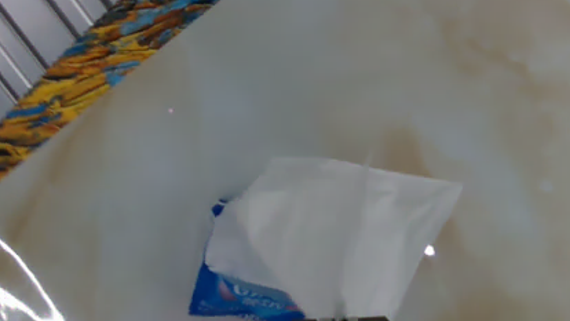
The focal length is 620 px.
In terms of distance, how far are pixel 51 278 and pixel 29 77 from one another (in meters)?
0.184

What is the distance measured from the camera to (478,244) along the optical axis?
0.536 metres

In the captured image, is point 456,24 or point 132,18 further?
point 132,18

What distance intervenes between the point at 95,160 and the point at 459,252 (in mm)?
332

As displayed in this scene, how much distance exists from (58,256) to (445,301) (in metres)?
0.356

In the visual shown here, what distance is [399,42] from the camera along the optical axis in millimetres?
510

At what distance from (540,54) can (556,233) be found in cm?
15.6

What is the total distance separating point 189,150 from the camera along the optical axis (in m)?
0.553

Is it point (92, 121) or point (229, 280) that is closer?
point (229, 280)

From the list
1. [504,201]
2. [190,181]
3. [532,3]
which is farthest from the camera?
[190,181]

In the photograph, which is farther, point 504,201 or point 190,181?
point 190,181

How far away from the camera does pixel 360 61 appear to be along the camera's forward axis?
1.697 feet

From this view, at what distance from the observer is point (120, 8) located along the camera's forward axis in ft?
1.764

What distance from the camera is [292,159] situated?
1.777 ft

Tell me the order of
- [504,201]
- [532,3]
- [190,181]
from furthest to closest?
[190,181]
[504,201]
[532,3]

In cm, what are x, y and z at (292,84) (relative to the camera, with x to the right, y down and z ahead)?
(0.7, -6.4, 52.9)

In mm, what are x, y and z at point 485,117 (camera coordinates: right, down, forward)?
(169, -36, 512)

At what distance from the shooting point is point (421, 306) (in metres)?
0.555

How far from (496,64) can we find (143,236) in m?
0.344

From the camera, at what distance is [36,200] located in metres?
0.583

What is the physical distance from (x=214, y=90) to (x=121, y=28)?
0.092m

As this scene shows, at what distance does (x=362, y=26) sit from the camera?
20.14 inches

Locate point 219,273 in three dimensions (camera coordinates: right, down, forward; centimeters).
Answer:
(-5.3, 9.1, 50.9)
